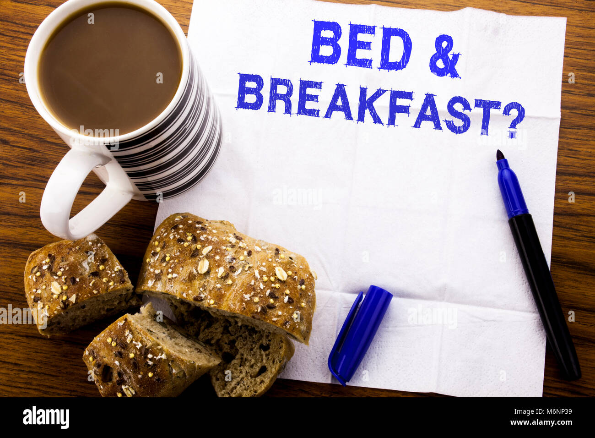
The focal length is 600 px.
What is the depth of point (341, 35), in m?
0.351
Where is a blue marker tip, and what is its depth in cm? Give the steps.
Location: (510, 188)
Edges: (498, 150), (518, 214)
Apparent size = sqrt((518 - 498)^2 + (214 - 150)^2) = 67 px
Physical size: about 3.7 cm
Depth = focal length * physical size / apparent size = 600 * 3.7 / 67 = 33.1 cm
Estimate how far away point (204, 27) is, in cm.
34.8
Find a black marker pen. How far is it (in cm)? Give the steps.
Location: (537, 271)
Edges: (497, 152), (574, 379)
Apparent size = sqrt((574 - 497)^2 + (379 - 152)^2) = 240 px
Physical size: about 12.8 cm
Depth = focal length * physical size / apparent size = 600 * 12.8 / 240 = 32.0 cm
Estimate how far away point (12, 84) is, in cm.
34.3
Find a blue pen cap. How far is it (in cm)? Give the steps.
Location: (358, 332)
Edges: (337, 379), (380, 287)
Apparent size = sqrt((380 - 337)^2 + (379 - 287)^2) = 102 px
Physical size: about 5.3 cm
Depth = focal length * physical size / apparent size = 600 * 5.3 / 102 = 31.2 cm
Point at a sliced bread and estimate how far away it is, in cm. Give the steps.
Location: (231, 275)
Edges: (148, 245), (315, 305)
Apparent size = sqrt((315 - 148)^2 + (305 - 245)^2) = 177 px
Physical size: about 8.7 cm
Depth = focal length * physical size / apparent size = 600 * 8.7 / 177 = 29.5 cm
